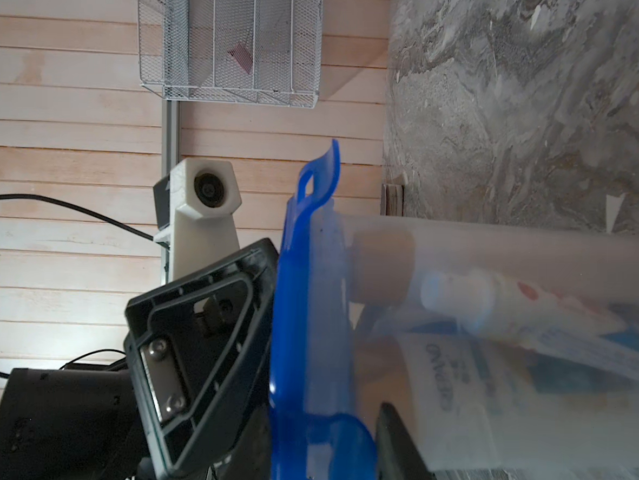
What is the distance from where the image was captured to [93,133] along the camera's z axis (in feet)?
2.430

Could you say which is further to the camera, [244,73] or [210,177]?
[244,73]

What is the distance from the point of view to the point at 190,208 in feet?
0.638

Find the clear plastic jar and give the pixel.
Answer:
(559, 377)

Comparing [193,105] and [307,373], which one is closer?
[307,373]

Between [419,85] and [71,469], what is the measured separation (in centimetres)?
47.4

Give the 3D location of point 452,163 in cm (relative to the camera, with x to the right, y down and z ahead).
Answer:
(13.0, -7.0, 34.9)

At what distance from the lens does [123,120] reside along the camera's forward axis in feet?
2.418

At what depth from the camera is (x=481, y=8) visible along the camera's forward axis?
289mm

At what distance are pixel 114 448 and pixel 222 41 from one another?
63.7cm

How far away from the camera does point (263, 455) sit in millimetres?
74

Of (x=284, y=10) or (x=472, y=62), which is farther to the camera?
(x=284, y=10)

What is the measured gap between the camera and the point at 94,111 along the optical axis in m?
0.734

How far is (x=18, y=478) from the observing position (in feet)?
0.591

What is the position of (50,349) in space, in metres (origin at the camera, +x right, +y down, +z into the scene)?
(-0.577, 0.216, 0.800)

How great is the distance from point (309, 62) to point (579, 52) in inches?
21.44

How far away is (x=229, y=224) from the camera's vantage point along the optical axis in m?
0.206
